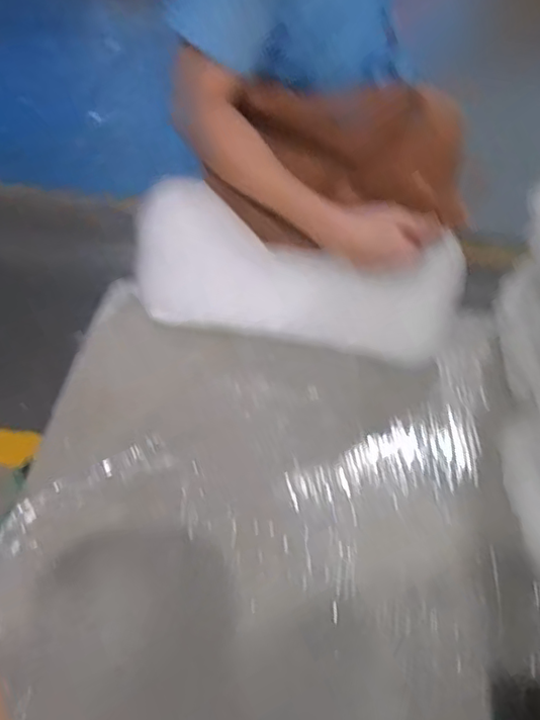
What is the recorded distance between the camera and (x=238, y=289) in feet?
3.075

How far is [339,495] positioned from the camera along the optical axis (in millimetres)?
782

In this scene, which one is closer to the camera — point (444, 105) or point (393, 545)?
point (393, 545)

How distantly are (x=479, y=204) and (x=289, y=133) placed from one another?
13.48 inches

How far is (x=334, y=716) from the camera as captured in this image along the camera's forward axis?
2.040ft

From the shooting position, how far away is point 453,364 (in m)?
0.947

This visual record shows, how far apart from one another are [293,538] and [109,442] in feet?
0.859

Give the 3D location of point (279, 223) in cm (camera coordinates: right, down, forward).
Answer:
(1.3, -19.1, 86.0)

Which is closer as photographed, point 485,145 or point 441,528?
point 441,528

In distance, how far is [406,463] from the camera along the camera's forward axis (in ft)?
2.648

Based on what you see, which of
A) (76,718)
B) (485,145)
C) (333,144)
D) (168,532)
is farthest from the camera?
(485,145)

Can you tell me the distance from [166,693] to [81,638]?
10.5 cm

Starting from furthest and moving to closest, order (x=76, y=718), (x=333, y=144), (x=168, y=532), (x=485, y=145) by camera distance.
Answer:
(x=485, y=145) > (x=333, y=144) > (x=168, y=532) > (x=76, y=718)

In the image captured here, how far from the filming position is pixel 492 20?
796 mm

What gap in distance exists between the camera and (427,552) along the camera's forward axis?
2.411ft

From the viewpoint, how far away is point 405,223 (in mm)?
821

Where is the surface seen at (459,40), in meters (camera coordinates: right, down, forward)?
(0.253, -0.426, 0.815)

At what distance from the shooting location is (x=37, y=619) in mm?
652

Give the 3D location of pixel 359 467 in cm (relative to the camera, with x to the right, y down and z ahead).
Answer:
(11.6, 13.9, 80.3)

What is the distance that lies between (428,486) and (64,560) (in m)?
0.446

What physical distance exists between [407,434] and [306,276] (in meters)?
0.266

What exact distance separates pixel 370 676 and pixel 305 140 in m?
0.646

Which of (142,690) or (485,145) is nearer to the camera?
(142,690)
